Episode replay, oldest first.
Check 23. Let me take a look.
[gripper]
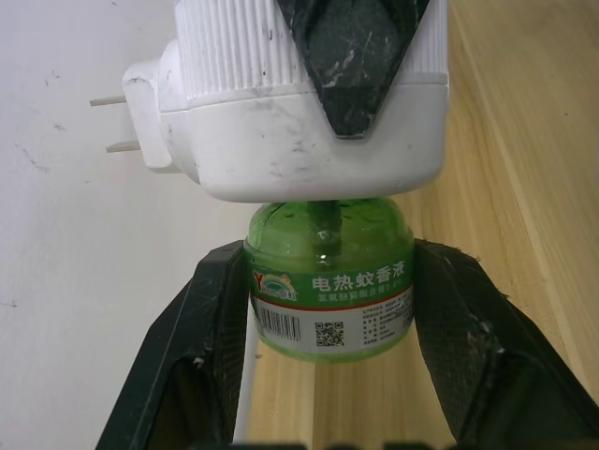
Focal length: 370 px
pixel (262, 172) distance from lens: 6.3 centimeters
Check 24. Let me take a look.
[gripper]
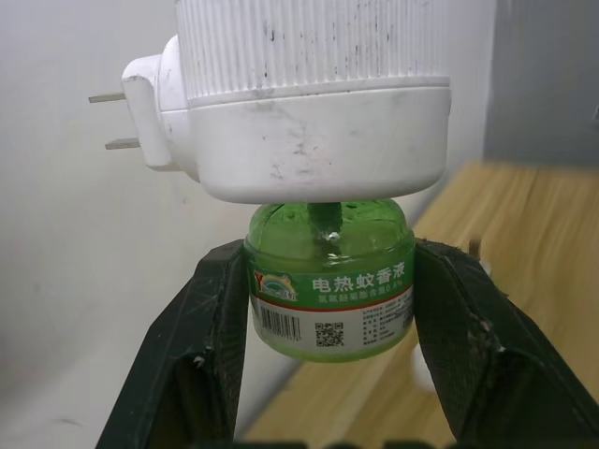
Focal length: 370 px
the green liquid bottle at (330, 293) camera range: 7.6 centimeters
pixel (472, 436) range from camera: 6.6 centimeters
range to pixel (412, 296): 8.7 centimeters
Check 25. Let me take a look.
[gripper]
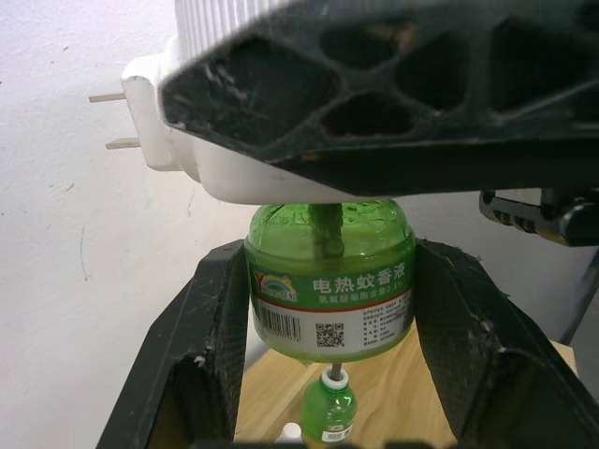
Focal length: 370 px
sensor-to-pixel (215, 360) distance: 6.1 centimeters
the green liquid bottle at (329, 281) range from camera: 7.6 centimeters
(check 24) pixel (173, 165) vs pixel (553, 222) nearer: Pixel (173, 165)
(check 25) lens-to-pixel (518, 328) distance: 6.0 centimeters
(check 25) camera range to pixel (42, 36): 23.1 centimeters
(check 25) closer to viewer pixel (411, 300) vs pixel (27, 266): Pixel (411, 300)
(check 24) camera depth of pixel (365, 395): 24.0 centimeters
